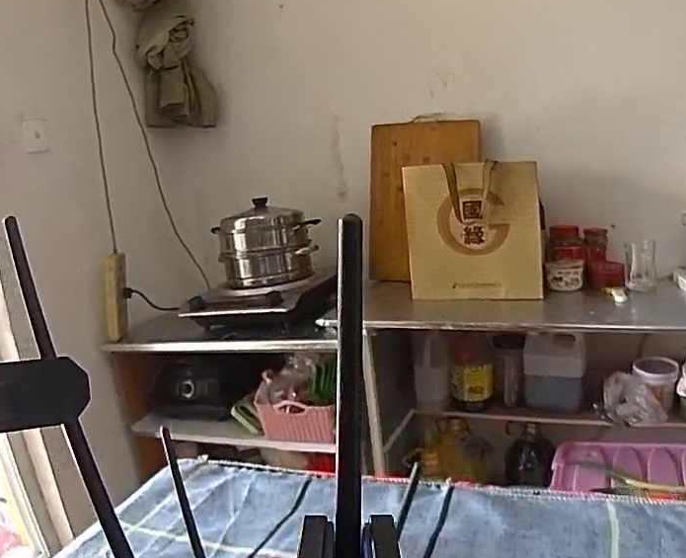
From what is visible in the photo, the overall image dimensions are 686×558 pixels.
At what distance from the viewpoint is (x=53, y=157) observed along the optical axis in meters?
1.423

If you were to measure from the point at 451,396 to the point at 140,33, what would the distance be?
1405 millimetres

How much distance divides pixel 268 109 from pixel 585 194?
3.066 ft

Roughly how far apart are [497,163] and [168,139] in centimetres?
103.1

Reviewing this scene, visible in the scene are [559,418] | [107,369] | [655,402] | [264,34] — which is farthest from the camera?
[264,34]

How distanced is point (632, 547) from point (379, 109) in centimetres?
141.0

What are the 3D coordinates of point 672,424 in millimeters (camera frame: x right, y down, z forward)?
(817, 329, 1313)

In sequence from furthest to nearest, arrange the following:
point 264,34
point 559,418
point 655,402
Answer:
point 264,34
point 559,418
point 655,402

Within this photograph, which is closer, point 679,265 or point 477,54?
point 679,265

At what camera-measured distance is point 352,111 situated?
169.2 cm

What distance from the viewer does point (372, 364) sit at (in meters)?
1.355

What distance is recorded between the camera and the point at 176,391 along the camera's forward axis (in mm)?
1625

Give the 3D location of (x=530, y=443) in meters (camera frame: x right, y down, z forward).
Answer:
(0.510, 0.434, 1.546)

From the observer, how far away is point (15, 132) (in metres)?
1.315

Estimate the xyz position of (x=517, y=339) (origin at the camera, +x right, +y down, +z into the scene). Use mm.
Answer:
(450, 147, 1520)

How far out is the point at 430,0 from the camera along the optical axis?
60.95 inches

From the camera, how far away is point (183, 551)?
542 mm

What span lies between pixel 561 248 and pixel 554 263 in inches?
2.96

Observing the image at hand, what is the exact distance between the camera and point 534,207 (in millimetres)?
1304

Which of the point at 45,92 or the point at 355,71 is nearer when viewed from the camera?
the point at 45,92

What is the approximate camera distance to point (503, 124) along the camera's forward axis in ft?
5.058

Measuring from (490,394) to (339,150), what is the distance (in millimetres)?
799
